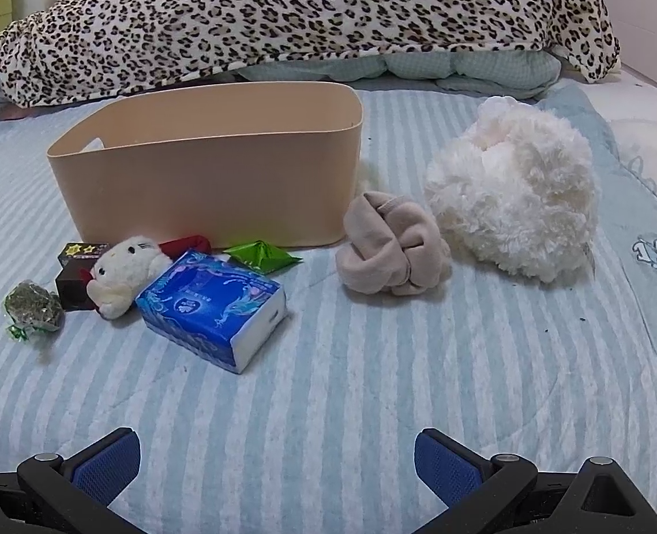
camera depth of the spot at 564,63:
0.783 m
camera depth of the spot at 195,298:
0.296 m
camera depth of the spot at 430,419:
0.268 m
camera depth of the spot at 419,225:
0.315 m
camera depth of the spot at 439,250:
0.317 m
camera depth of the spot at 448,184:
0.354 m
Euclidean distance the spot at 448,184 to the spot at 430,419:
0.193 m
